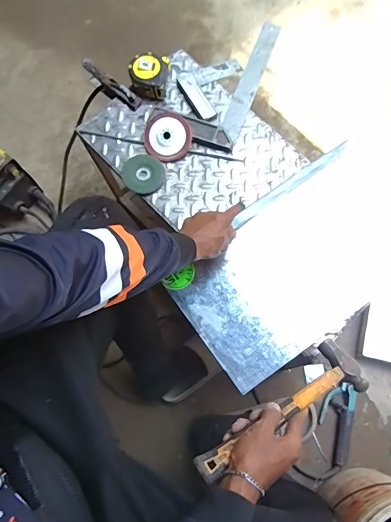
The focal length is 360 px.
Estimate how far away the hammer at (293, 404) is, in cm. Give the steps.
Opposite edges: (193, 460), (357, 362)
Real size across the view: about 27.0 cm
Size in pixels = sqrt((357 - 193)^2 + (460 - 362)^2) = 191 px
Distance from the camera = focal length * real size / size in pixels = 360 * 27.0 / 191 = 50.9 cm
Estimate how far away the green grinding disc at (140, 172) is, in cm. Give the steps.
Opposite edges: (120, 175), (165, 175)
Real size across the view: about 9.1 cm
Size in pixels = 165 - 120 = 45 px
Distance from the camera = focal length * real size / size in pixels = 360 * 9.1 / 45 = 72.8 cm
